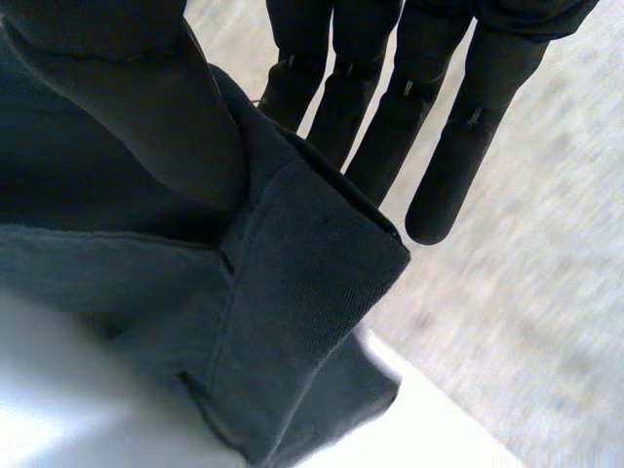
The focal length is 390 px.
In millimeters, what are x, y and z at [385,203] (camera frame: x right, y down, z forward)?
(125, -45, 623)

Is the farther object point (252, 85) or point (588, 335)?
point (252, 85)

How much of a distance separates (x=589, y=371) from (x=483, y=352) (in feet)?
0.427

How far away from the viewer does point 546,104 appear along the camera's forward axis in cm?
54.5

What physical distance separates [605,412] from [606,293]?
15.5 cm

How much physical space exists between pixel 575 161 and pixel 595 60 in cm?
14.2

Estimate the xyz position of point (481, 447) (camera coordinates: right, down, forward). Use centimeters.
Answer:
(23.2, 29.1, 51.1)

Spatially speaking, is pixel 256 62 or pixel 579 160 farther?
pixel 256 62

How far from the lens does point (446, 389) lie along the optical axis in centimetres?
57.6

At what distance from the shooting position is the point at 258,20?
73.2cm

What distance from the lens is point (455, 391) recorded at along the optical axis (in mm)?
571

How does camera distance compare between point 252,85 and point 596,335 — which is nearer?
point 596,335

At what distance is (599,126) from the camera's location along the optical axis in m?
0.519

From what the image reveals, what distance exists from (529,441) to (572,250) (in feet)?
0.896

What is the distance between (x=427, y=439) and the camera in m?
0.468

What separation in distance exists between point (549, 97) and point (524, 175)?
0.387ft

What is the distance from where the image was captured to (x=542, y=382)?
528 millimetres

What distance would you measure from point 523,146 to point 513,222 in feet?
0.364

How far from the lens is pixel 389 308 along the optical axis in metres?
0.612

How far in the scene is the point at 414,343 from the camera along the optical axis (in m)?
0.596

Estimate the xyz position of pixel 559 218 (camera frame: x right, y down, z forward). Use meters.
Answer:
(0.347, -0.017, 0.527)
